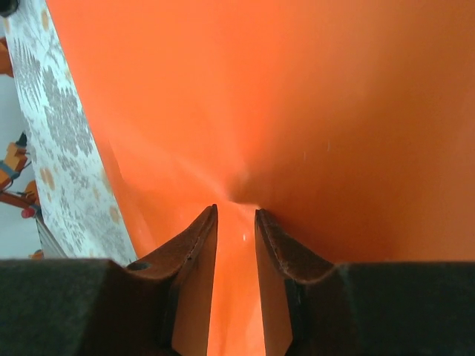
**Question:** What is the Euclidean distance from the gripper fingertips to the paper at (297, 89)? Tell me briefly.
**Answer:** From the end effector fingertips to the paper at (297, 89) it is 6.8 centimeters.

